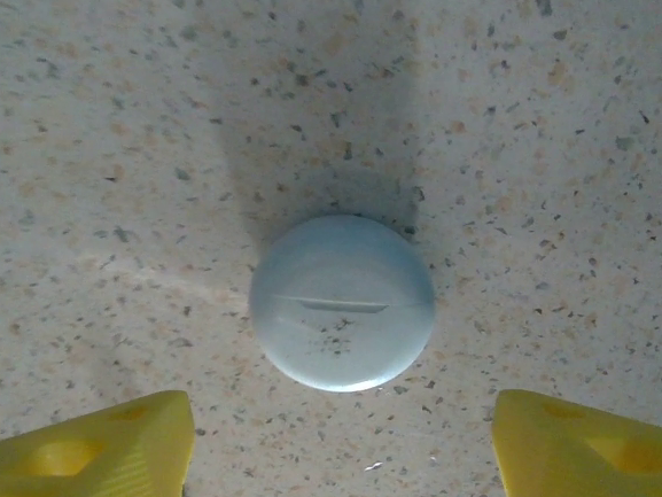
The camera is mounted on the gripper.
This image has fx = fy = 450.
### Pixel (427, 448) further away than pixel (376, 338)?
yes

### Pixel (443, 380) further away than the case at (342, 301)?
yes

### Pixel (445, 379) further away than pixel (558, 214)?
yes

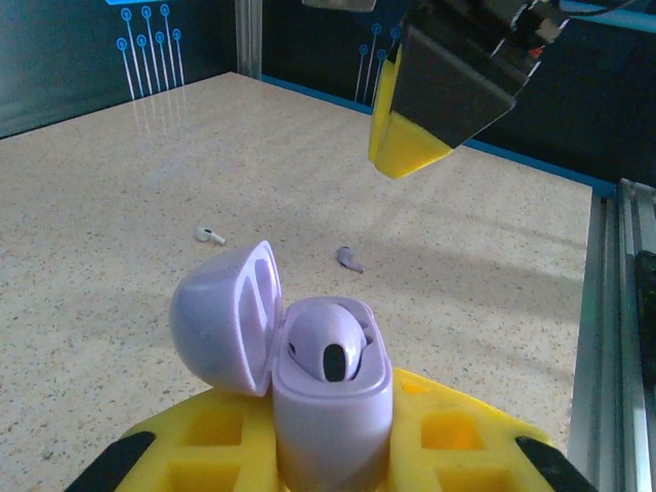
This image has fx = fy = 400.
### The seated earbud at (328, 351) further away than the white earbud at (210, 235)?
no

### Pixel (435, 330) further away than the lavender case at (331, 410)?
yes

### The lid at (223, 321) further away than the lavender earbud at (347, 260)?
no

